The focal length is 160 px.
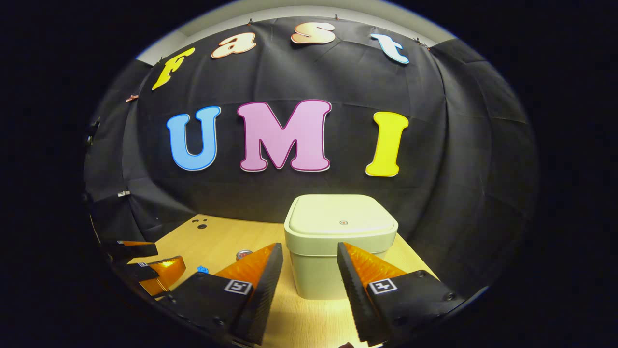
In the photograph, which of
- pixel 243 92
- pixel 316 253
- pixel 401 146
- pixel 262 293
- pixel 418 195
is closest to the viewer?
pixel 262 293

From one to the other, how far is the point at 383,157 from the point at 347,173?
165 mm

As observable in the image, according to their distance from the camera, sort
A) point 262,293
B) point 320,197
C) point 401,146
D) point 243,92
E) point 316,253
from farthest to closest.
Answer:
1. point 401,146
2. point 243,92
3. point 320,197
4. point 316,253
5. point 262,293

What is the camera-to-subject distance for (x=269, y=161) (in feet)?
1.907

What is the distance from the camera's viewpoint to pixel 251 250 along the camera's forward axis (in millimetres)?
538

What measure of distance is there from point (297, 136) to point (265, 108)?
174mm

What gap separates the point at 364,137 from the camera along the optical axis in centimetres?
53.1

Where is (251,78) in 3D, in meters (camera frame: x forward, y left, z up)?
(0.451, 0.220, 0.442)

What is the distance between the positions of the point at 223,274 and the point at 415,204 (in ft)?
2.683

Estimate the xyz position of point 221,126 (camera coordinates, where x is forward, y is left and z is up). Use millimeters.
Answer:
(519, 348, 237)

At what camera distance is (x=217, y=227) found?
0.688 m

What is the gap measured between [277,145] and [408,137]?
0.523 metres

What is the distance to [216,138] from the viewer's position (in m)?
0.536

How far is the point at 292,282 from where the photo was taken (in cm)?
37.9

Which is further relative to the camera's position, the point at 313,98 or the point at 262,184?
the point at 262,184

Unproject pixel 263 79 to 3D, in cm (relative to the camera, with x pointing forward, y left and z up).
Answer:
(45.6, 16.9, 42.8)

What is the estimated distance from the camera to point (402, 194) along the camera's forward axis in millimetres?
623

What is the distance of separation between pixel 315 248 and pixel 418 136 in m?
0.627

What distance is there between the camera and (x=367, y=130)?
519 millimetres

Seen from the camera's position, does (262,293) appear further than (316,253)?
No

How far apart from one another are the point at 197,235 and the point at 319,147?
752 millimetres

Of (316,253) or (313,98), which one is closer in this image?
(316,253)

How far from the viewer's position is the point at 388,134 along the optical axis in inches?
20.25
